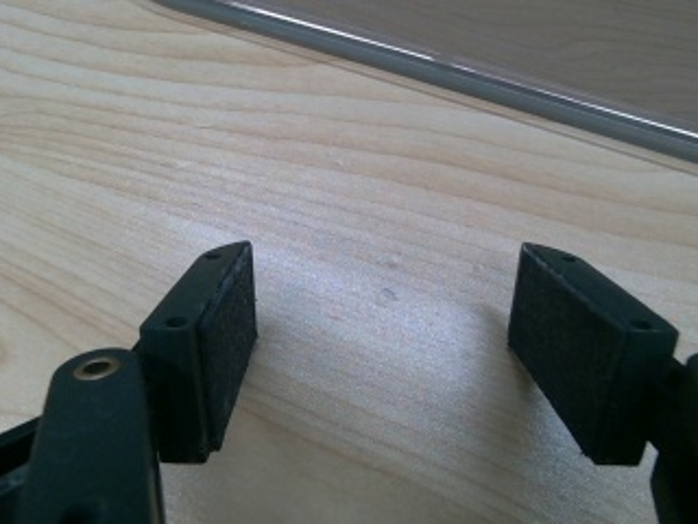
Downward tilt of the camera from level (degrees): 61 degrees
